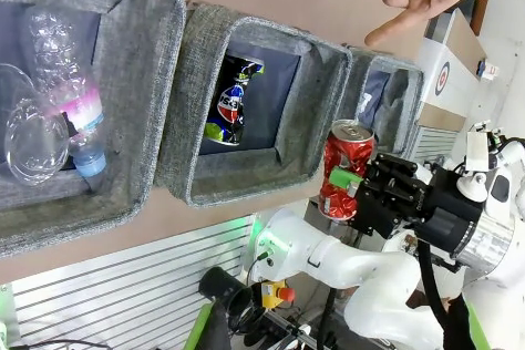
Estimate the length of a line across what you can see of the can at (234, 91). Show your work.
Real span ~ 10.7 cm
Edges: (219, 141), (245, 58)
Apparent span = sqrt((245 - 219)**2 + (141 - 58)**2) = 87 px
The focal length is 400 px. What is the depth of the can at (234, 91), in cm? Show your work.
Distance from the camera = focal length * real span / apparent span = 400 * 10.7 / 87 = 49.2 cm
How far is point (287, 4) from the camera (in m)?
0.524
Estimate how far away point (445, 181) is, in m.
0.460
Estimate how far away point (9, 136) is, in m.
0.210
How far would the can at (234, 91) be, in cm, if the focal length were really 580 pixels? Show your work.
Distance from the camera = focal length * real span / apparent span = 580 * 10.7 / 87 = 71.3 cm
